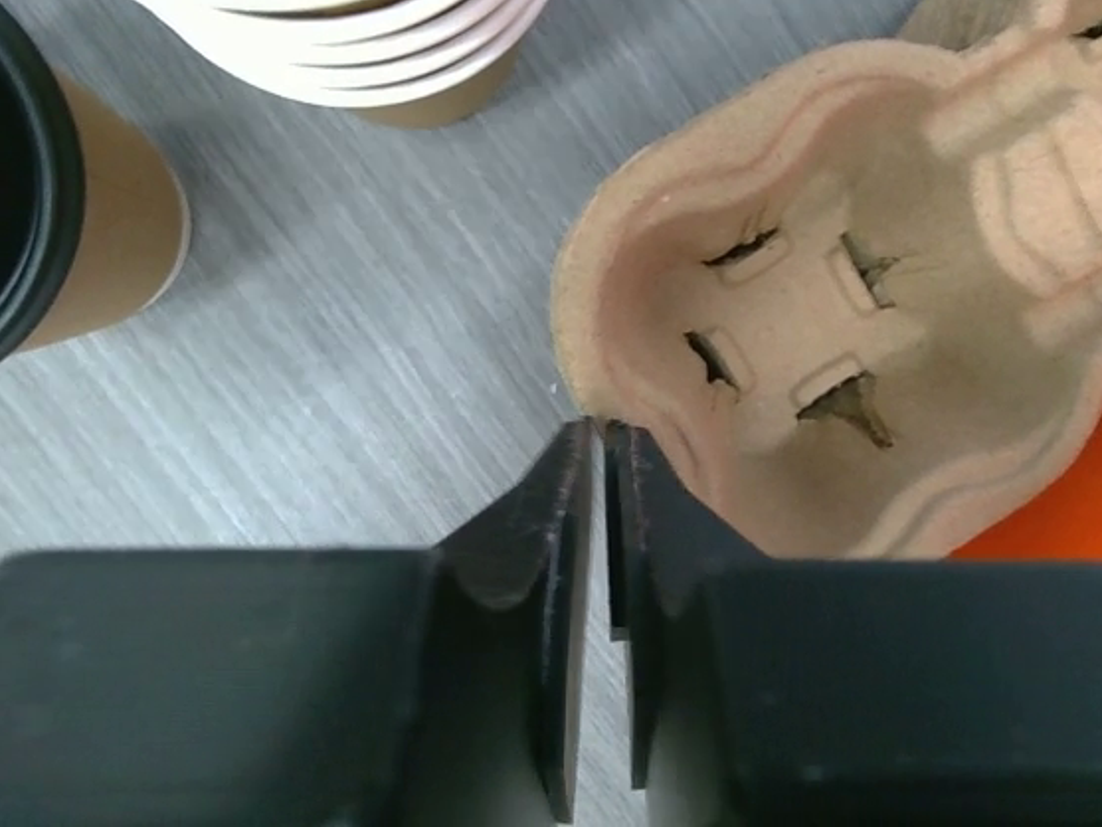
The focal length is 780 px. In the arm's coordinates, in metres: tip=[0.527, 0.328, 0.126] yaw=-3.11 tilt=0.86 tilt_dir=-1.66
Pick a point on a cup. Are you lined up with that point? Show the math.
Cup: at (84, 208)
Spot straight below the gripper: (601, 444)
Offset right in the picture ≈ -0.101 m
Offset up in the picture ≈ 0.044 m
Picture right, in the arm's axes = (cos(yaw), sin(yaw)) = (cos(-3.11), sin(-3.11)) = (-1.000, -0.032)
Picture up, in the arm's axes = (-sin(yaw), cos(yaw)) = (0.032, -1.000)
Move = offset right × picture right + offset up × picture up = -0.101 × (-1.000, -0.032) + 0.044 × (0.032, -1.000) = (0.102, -0.041) m
Target = tip + move = (0.527, 0.328) + (0.102, -0.041) = (0.629, 0.287) m
Distance to move = √(0.102² + (-0.041)²) = 0.110 m
Lined up (within 0.02 m)? 0.110 ≥ 0.02, so no
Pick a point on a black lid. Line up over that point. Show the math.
Black lid: at (30, 145)
Spot straight below the gripper: (601, 444)
Offset right in the picture ≈ -0.106 m
Offset up in the picture ≈ 0.054 m
Picture right, in the arm's axes = (cos(yaw), sin(yaw)) = (cos(-3.11), sin(-3.11)) = (-1.000, -0.032)
Picture up, in the arm's axes = (-sin(yaw), cos(yaw)) = (0.032, -1.000)
Move = offset right × picture right + offset up × picture up = -0.106 × (-1.000, -0.032) + 0.054 × (0.032, -1.000) = (0.108, -0.051) m
Target = tip + move = (0.527, 0.328) + (0.108, -0.051) = (0.635, 0.277) m
Distance to move = √(0.108² + (-0.051)²) = 0.119 m
Already lined up (within 0.02 m)? 0.119 ≥ 0.02, so no
